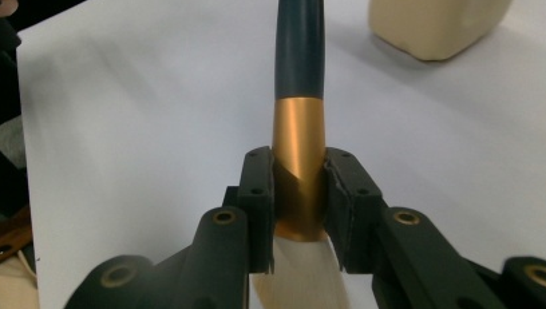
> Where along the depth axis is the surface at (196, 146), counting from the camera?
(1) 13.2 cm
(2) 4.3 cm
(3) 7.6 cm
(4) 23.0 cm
4
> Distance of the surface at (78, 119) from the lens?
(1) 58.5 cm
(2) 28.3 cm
2
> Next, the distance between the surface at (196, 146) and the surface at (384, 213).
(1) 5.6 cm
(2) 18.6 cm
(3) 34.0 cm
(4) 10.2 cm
2
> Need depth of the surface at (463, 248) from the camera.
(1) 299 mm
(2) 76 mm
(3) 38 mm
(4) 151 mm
4
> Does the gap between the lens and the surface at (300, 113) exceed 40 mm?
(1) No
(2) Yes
2
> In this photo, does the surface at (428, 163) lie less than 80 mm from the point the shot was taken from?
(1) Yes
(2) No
2
